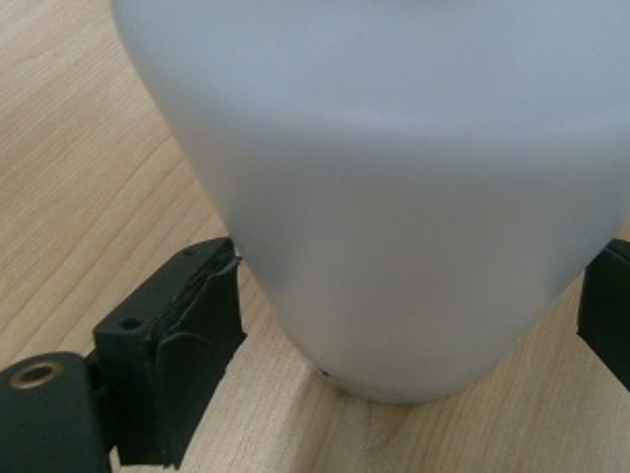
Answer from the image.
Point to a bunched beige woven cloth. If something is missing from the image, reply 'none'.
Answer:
none
How far is the bottle at (441, 174) from where the picture was taken? Give it in cm. No need to be exact. Say it as you would aloud. If something is missing from the image, reply 'none'.
Answer:
four centimetres
